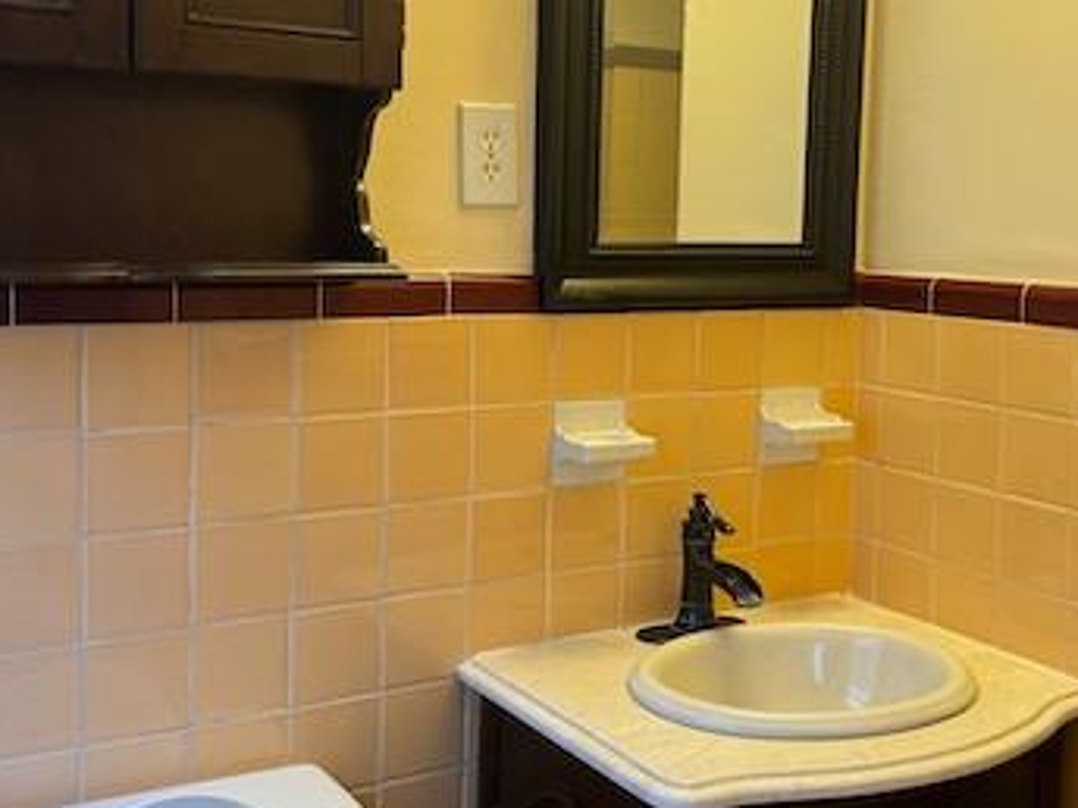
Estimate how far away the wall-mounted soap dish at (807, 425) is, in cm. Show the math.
Opposite edges: (758, 425), (855, 425)
Actual span ≈ 13.7 cm
Apparent span = 855 - 758 = 97 px
Focal length ≈ 1480 px
Depth = focal length · actual span / apparent span = 1480 · 13.7 / 97 = 209.0 cm
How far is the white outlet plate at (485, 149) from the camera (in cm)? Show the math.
Opposite edges: (489, 103), (489, 209)
Actual span ≈ 13.1 cm
Apparent span = 209 - 103 = 106 px
Depth = focal length · actual span / apparent span = 1480 · 13.1 / 106 = 182.9 cm
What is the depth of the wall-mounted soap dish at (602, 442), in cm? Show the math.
Opposite edges: (549, 442), (656, 442)
Actual span ≈ 13.8 cm
Apparent span = 656 - 549 = 107 px
Depth = focal length · actual span / apparent span = 1480 · 13.8 / 107 = 190.9 cm
